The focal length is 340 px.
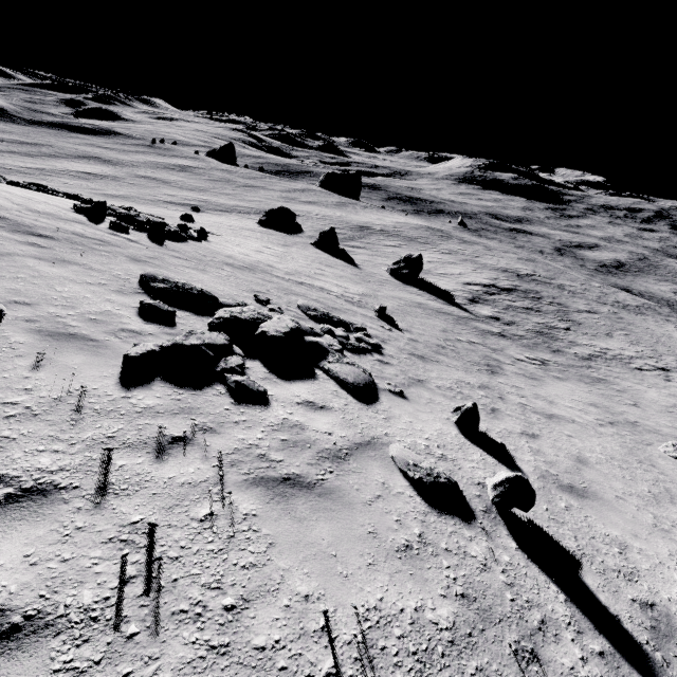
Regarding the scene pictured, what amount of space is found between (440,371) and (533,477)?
4766 millimetres

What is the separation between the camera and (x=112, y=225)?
13.3 m

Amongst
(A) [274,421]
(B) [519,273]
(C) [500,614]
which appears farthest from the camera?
(B) [519,273]

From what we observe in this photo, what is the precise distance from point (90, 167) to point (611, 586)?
3076 inches

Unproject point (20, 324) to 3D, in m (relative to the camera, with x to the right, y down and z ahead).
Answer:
(-4.77, -0.21, 5.07)

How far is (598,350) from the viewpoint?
21.6 metres

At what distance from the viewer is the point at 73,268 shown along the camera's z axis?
7.79m

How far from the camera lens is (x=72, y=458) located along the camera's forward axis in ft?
11.0

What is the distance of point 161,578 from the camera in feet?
8.65

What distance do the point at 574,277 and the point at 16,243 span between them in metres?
55.0

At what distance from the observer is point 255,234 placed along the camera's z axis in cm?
3125

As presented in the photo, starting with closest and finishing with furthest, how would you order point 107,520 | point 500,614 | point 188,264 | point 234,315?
point 107,520, point 500,614, point 234,315, point 188,264

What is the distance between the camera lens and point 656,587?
4.82 metres

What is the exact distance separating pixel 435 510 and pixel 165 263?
10.4 metres

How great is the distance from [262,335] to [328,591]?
503 centimetres

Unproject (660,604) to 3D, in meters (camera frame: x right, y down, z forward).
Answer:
(4.32, 3.56, 4.54)

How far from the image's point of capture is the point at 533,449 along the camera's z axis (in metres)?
7.80

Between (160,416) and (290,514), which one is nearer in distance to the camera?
(290,514)

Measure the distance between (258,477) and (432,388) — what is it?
20.8ft

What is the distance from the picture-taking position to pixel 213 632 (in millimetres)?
2432

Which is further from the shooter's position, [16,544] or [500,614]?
[500,614]

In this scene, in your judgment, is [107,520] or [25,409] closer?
[107,520]

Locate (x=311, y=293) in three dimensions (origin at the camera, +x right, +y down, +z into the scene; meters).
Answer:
(-1.17, -1.95, 14.70)
